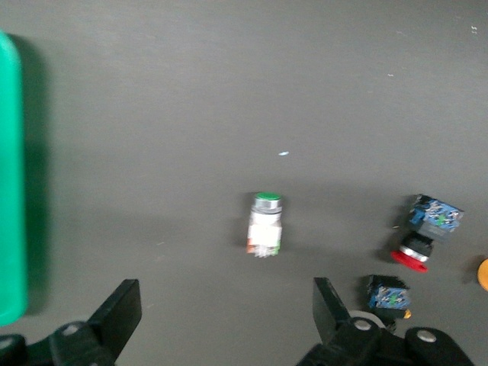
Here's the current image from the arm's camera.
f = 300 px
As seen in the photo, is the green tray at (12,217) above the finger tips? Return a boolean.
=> True.
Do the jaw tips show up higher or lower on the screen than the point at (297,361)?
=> The jaw tips are higher in the image.
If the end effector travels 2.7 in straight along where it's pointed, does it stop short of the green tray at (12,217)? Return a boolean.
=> True
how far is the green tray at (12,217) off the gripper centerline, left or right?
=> Should be 0.236 m left.
